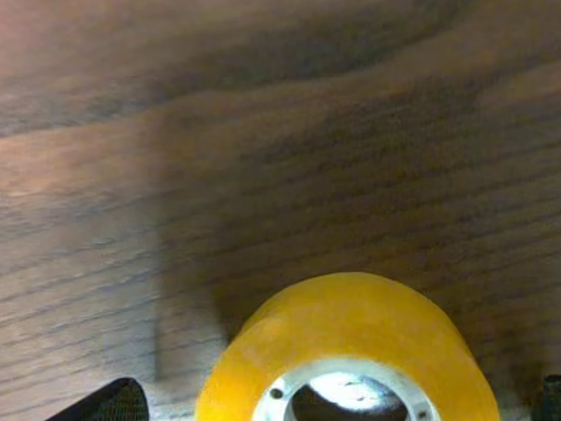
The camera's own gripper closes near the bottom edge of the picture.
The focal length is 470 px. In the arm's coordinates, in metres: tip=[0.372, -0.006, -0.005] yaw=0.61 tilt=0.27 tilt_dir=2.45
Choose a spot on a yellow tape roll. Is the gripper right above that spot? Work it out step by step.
Yellow tape roll: at (348, 324)
Going straight down, the gripper lands at: (335, 398)
Offset right in the image ≈ 0.003 m
Offset up in the image ≈ 0.024 m
Image right, in the arm's axes = (cos(yaw), sin(yaw)) = (cos(0.61), sin(0.61)) = (0.820, 0.573)
Image up, in the arm's axes = (-sin(yaw), cos(yaw)) = (-0.573, 0.820)
Move = offset right × image right + offset up × image up = 0.003 × (0.820, 0.573) + 0.024 × (-0.573, 0.820) = (-0.011, 0.021) m
Goal = tip + move = (0.372, -0.006) + (-0.011, 0.021) = (0.361, 0.015) m
Length of the move = √((-0.011)² + 0.021²) = 0.024 m
Lined up (within 0.02 m)? 0.024 ≥ 0.02, so no
